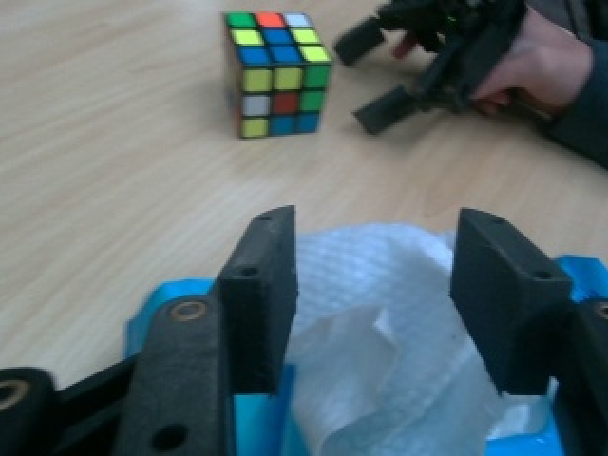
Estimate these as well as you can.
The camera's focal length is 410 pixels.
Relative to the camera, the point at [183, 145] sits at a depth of 270 millimetres.
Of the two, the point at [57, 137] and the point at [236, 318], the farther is the point at [57, 137].
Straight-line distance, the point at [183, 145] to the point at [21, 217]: 95 millimetres.
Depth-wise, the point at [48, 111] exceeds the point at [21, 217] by 45 millimetres.
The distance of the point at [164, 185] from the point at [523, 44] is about 256 millimetres.
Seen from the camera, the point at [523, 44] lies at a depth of 273 millimetres.
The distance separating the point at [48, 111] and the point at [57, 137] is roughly 25 millimetres.
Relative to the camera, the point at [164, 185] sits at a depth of 251 millimetres.
